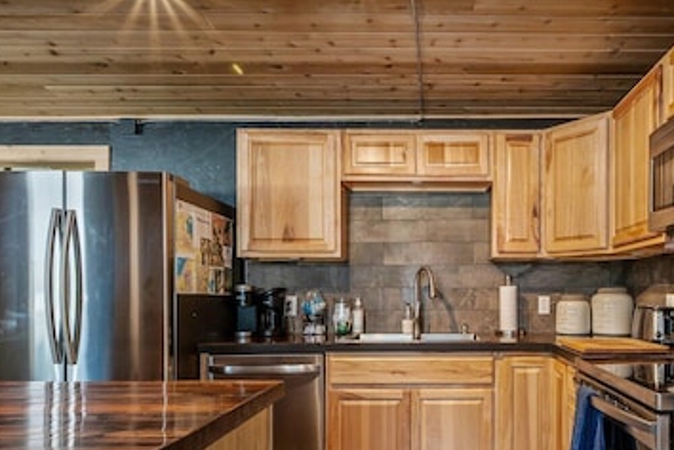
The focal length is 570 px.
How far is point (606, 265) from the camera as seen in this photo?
3310 millimetres

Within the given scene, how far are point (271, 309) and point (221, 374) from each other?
64 cm

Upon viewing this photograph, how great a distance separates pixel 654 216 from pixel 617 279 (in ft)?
4.83

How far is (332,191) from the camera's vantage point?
3.35 metres

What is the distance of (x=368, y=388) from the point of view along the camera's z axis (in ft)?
9.47

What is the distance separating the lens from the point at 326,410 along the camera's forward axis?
9.52 ft

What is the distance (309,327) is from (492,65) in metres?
1.81

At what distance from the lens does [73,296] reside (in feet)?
9.74

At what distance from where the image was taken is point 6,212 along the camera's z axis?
3.11m

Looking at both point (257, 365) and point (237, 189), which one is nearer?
point (257, 365)

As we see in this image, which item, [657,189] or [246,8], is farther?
[246,8]

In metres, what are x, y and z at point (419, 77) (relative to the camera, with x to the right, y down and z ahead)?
(0.46, -0.78, 3.13)

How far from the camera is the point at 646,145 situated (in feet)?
7.20

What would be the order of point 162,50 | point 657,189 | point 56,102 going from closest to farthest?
point 657,189 < point 162,50 < point 56,102

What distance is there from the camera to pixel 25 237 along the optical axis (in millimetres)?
3072

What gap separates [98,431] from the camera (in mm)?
1075

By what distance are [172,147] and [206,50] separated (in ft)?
3.58

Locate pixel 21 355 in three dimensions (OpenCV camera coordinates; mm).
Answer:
(-1474, 647, 2992)

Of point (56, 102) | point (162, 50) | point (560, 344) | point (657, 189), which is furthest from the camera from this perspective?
point (56, 102)

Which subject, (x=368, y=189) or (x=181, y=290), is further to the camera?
(x=368, y=189)

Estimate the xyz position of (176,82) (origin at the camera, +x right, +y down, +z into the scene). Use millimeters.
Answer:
(-843, -754, 3469)

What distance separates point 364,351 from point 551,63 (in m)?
1.75

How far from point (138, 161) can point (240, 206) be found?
3.20ft
